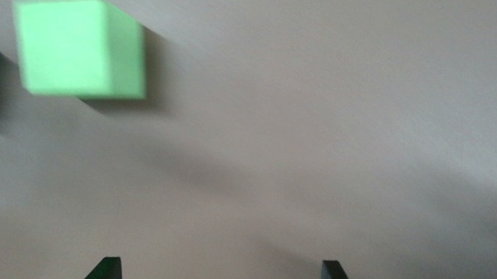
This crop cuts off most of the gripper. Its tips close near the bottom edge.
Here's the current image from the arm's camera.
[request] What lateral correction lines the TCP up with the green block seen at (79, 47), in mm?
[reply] Left by 95 mm.
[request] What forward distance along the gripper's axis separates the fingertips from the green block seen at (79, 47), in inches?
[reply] About 2.5 in.
